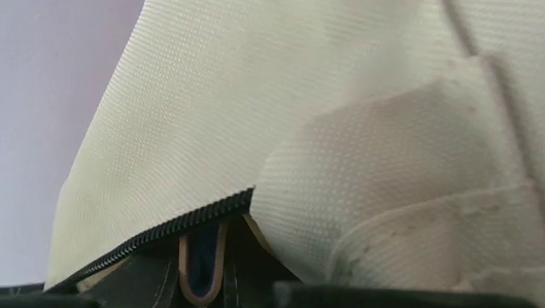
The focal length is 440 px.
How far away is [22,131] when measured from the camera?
0.640 m

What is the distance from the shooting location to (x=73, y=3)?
0.674m

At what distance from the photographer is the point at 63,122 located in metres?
0.664

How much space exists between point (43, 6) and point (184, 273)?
705mm

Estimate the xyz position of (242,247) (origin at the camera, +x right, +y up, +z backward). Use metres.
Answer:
(-0.007, -0.022, -0.105)

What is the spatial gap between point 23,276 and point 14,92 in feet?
0.954

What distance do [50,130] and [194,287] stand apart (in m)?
0.655

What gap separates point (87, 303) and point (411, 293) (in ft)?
0.086

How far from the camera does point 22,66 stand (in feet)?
2.105

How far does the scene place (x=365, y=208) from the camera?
0.093 m

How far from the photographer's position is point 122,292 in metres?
0.076

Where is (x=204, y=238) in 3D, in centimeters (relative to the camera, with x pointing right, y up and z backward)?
(-1.7, -2.0, -10.5)

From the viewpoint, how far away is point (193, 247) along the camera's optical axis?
0.102 meters

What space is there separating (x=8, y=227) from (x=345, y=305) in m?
0.732

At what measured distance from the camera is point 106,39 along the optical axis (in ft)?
2.272

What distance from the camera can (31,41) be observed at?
648 mm

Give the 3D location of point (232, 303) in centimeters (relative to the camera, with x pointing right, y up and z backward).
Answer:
(-0.7, -2.7, -7.8)
